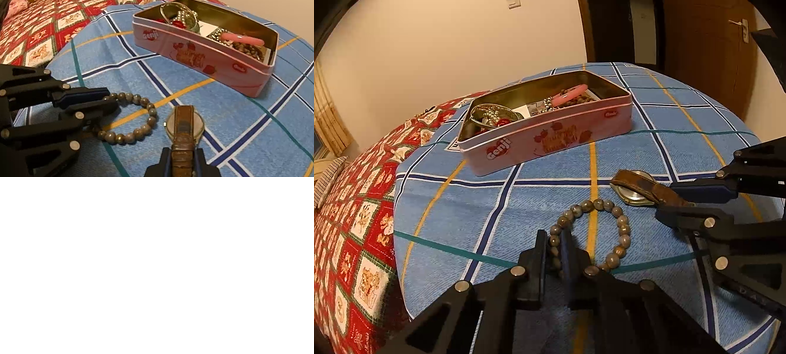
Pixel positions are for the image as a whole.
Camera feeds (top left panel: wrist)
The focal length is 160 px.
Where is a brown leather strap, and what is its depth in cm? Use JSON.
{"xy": [182, 133], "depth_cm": 12.5}
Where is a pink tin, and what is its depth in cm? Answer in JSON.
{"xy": [201, 57], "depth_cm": 17.7}
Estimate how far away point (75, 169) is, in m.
0.102
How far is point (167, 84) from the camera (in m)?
0.174
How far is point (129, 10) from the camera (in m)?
0.265
